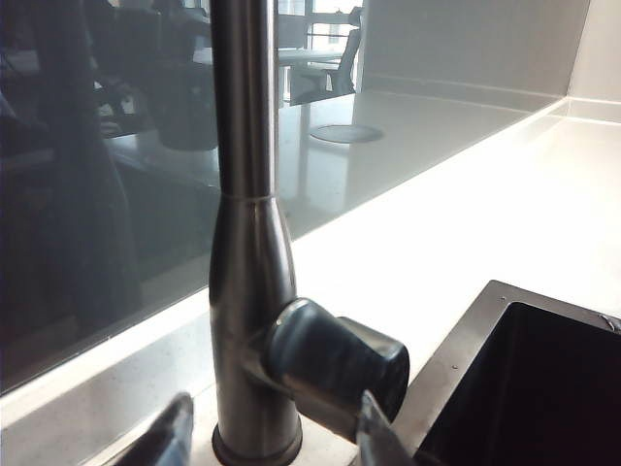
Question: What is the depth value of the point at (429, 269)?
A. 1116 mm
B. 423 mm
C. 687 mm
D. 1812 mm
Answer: B

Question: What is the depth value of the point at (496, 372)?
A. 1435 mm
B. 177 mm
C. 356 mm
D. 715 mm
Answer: C

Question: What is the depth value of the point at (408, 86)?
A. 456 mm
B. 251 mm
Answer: A

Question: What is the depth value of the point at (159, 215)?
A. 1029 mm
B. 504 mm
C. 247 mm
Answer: C

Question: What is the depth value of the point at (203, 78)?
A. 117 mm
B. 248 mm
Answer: B

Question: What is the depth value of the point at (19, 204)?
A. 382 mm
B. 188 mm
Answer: B

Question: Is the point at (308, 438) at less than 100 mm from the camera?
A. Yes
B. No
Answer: B

